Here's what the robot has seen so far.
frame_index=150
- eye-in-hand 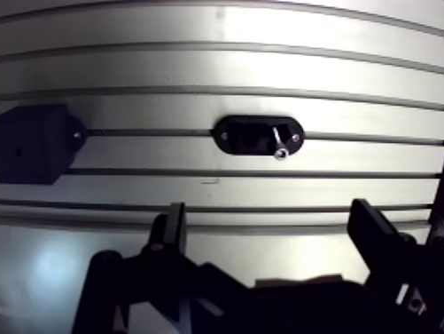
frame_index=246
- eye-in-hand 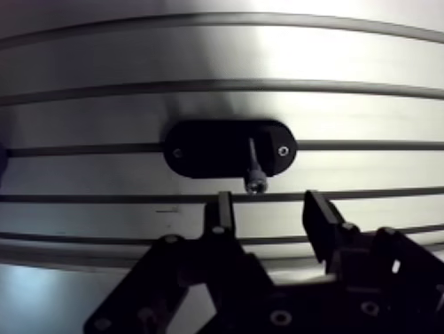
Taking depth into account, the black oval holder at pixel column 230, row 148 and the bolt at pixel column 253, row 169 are 3.3 centimeters apart.
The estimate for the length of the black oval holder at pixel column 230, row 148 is 10.5 centimeters.
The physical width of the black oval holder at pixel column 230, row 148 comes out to 4.4 centimeters.
